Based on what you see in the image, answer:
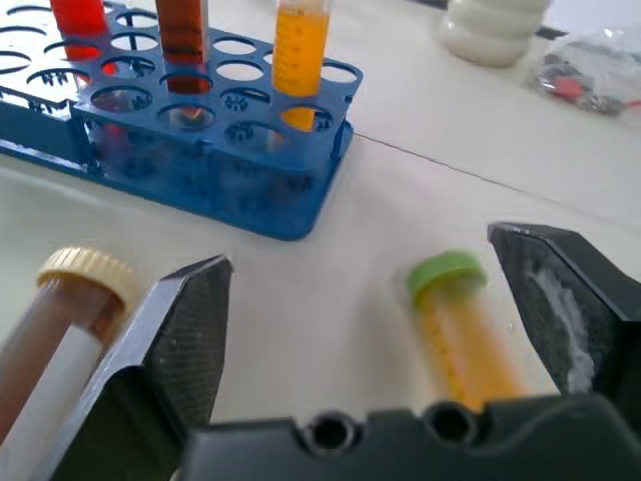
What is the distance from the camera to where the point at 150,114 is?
182 millimetres

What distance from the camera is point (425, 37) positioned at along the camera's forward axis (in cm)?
44.7

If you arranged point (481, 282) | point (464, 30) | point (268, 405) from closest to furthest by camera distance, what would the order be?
point (268, 405) < point (481, 282) < point (464, 30)

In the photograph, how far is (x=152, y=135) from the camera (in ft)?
0.579

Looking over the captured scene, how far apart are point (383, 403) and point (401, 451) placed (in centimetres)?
11.5

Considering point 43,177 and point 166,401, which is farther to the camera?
point 43,177

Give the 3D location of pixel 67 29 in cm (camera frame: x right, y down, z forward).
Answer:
(-14.0, -12.0, 22.2)

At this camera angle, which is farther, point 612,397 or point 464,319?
point 464,319

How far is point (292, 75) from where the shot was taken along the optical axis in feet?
0.688

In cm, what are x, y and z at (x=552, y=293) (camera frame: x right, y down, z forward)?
(4.6, 1.0, 7.5)

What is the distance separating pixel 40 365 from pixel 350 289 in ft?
0.402

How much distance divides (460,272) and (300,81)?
0.422ft

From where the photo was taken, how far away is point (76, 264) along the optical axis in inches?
5.83

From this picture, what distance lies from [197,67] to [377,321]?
16.4cm

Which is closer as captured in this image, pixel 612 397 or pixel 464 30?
pixel 612 397

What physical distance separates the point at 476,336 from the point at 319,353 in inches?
2.47

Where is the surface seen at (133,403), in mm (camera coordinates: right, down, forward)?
(-29, 26, 62)

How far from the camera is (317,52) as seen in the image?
210mm

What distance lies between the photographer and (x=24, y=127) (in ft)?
0.620

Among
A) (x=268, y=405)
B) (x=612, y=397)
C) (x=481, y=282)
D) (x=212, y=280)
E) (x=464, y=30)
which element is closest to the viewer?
(x=612, y=397)

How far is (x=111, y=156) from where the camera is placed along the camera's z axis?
0.201 m

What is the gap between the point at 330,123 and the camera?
8.17 inches

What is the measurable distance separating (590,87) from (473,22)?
0.131 meters
